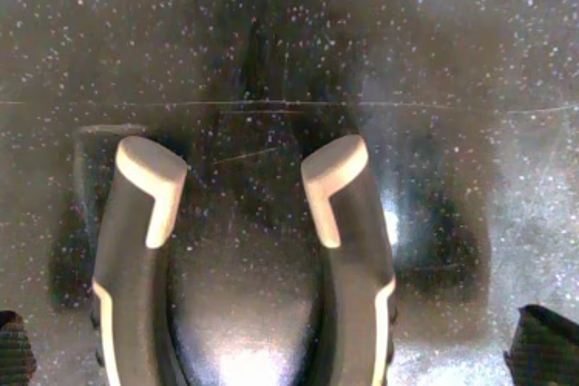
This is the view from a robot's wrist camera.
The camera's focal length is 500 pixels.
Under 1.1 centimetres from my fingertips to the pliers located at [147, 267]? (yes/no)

No.

